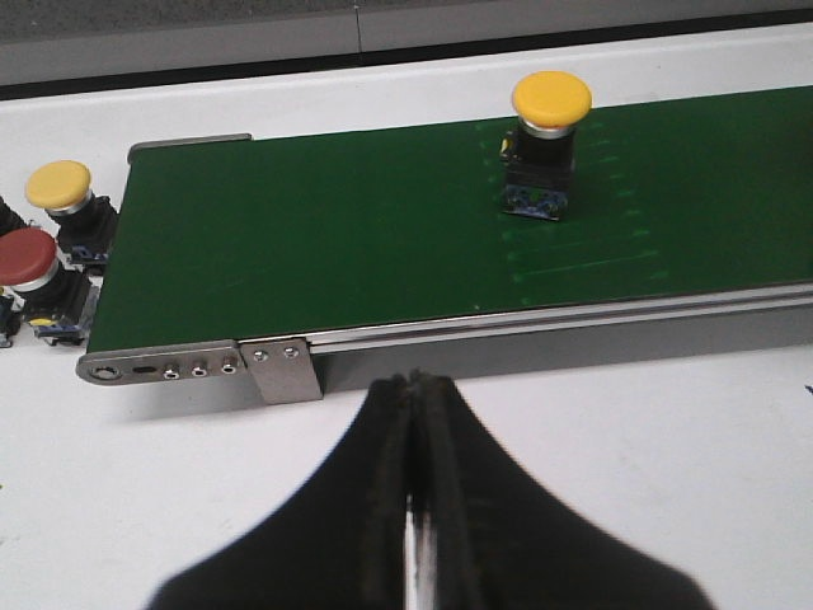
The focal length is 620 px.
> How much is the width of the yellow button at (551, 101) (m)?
0.038
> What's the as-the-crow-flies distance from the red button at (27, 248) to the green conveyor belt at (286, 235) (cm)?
14.0
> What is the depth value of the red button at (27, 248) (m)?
0.344
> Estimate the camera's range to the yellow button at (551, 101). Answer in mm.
308
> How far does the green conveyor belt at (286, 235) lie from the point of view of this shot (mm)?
354
